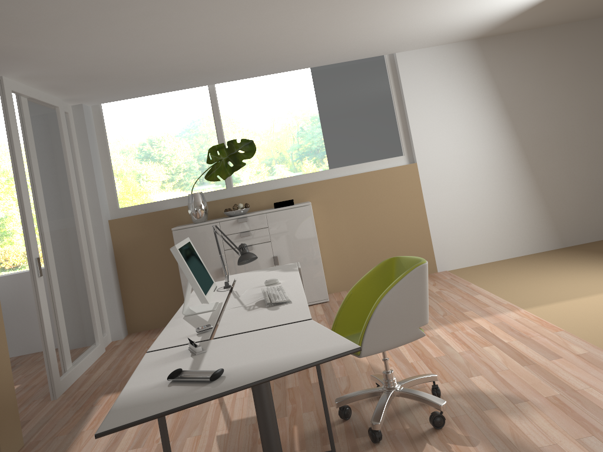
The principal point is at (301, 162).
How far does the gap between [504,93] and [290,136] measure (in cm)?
261

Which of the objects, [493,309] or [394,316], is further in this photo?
[493,309]

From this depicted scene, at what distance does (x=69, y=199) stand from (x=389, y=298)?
369cm

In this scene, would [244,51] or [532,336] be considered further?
[244,51]

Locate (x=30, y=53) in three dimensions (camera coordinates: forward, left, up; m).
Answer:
(3.78, 1.97, 0.79)

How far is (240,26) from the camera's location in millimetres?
4051

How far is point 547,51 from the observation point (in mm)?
6232

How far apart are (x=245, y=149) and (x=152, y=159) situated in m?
1.16

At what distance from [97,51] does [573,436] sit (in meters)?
3.89

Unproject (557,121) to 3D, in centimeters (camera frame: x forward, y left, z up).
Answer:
(620, -307, 48)

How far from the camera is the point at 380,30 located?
16.3 ft

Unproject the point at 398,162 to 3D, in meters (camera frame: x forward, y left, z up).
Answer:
(6.17, -1.15, 0.00)

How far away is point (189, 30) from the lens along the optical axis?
3933 millimetres

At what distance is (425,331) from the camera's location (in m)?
4.10

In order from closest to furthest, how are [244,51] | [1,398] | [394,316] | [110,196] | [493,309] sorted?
[394,316] < [1,398] < [493,309] < [244,51] < [110,196]

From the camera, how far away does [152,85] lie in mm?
5472

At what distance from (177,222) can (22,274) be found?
1808mm

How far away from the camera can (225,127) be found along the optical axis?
6105 mm

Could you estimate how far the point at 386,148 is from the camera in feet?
20.3

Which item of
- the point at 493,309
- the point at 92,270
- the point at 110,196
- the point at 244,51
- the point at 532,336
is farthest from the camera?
the point at 110,196

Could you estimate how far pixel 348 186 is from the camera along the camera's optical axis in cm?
604

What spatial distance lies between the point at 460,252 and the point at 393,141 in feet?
4.99

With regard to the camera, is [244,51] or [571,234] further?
[571,234]
